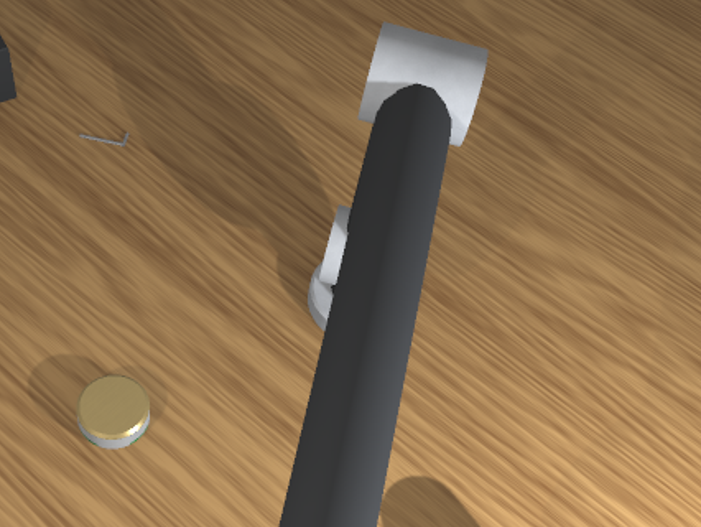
For point (354, 158) and the can at (112, 412), whose distance to the camera is larger? Answer in a sentence.

Point (354, 158) is farther.

Please report the distance between the lens and point (125, 376). Answer in a sentence.

It's 3.8 feet away.

Any idea how far point (361, 452) is from the can at (112, 412)? Tell me briefly.

Roughly 1.5 feet.

Is point (69, 97) less than 3 feet from the camera? Yes or no?

No

In this picture, how far from the camera is point (338, 256)? Tell me briefly.

3.8 feet, roughly.

